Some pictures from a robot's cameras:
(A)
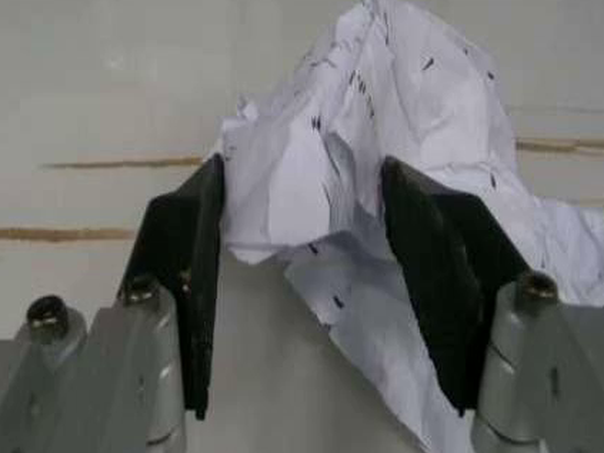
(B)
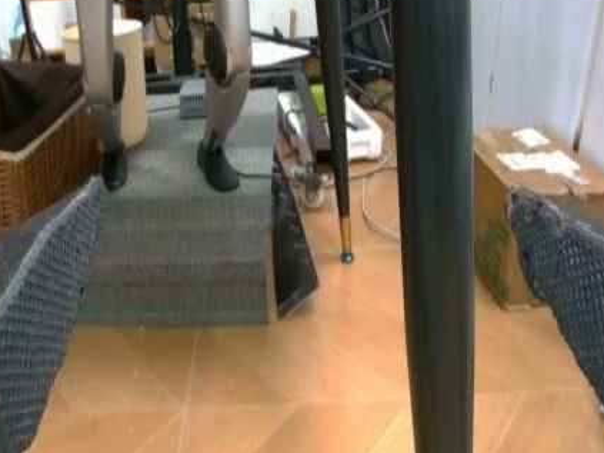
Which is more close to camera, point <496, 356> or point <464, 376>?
point <464, 376>
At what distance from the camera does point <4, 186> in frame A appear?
16.1 centimeters
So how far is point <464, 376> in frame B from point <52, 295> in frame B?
30.8 centimeters
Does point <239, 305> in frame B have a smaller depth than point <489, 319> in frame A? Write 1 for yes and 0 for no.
0
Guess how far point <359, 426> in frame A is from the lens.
12.8 centimeters
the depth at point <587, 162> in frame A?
19.9 centimeters
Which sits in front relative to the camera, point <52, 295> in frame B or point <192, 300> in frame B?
point <52, 295> in frame B
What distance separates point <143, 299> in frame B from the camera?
94.4 centimeters
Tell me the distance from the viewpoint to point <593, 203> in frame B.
91.9 centimeters
